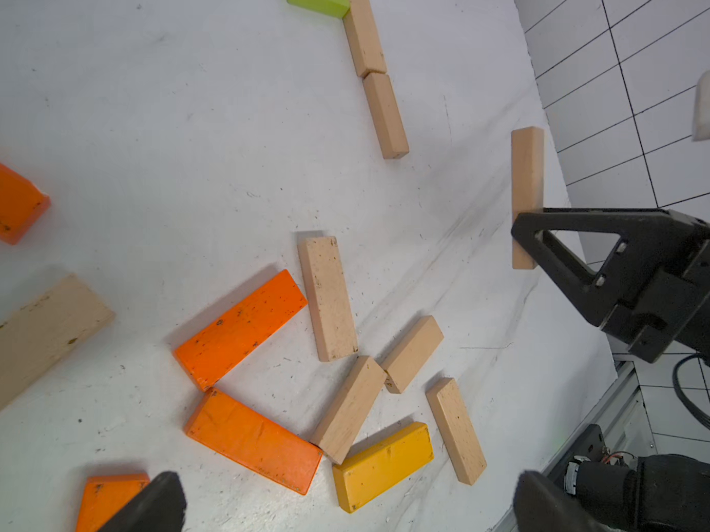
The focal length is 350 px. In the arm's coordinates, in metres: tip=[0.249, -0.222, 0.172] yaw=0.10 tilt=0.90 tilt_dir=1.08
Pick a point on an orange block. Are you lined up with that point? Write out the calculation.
Orange block: at (233, 429)
Going straight down, the gripper lands at: (204, 431)
Offset right in the image ≈ 0.017 m
Offset up in the image ≈ -0.001 m
Image right, in the arm's axes = (cos(yaw), sin(yaw)) = (cos(0.10), sin(0.10)) = (0.995, 0.100)
Image up, in the arm's axes = (-sin(yaw), cos(yaw)) = (-0.100, 0.995)
Move = offset right × image right + offset up × image up = 0.017 × (0.995, 0.100) + (-0.001) × (-0.100, 0.995) = (0.017, 0.001) m
Target = tip + move = (0.249, -0.222) + (0.017, 0.001) = (0.266, -0.221) m
Distance to move = √(0.017² + 0.001²) = 0.017 m
Lined up (within 0.02 m)? 0.017 < 0.02, so yes
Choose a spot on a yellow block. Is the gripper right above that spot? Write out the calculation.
Yellow block: at (370, 472)
Going straight down, the gripper lands at: (204, 431)
Offset right in the image ≈ 0.124 m
Offset up in the image ≈ -0.037 m
Image right, in the arm's axes = (cos(yaw), sin(yaw)) = (cos(0.10), sin(0.10)) = (0.995, 0.100)
Image up, in the arm's axes = (-sin(yaw), cos(yaw)) = (-0.100, 0.995)
Move = offset right × image right + offset up × image up = 0.124 × (0.995, 0.100) + (-0.037) × (-0.100, 0.995) = (0.127, -0.024) m
Target = tip + move = (0.249, -0.222) + (0.127, -0.024) = (0.376, -0.246) m
Distance to move = √(0.127² + (-0.024)²) = 0.129 m
Lined up (within 0.02 m)? 0.129 ≥ 0.02, so no
